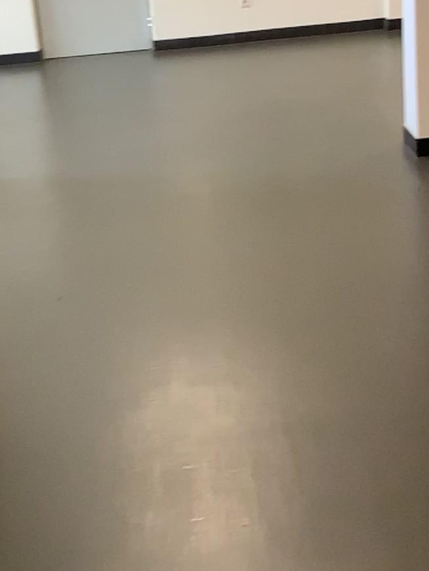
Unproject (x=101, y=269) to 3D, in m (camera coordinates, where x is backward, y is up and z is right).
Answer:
(-4.26, 0.06, -0.46)

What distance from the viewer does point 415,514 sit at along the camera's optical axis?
8.71ft

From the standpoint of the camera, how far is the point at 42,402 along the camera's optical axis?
10.7 feet

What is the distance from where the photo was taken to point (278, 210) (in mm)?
4753

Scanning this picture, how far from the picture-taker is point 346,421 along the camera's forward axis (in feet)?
10.1

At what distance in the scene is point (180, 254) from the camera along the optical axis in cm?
435

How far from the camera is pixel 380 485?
277 centimetres

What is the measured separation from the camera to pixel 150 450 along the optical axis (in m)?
2.97

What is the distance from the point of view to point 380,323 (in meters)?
3.63

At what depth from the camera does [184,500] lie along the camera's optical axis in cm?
276
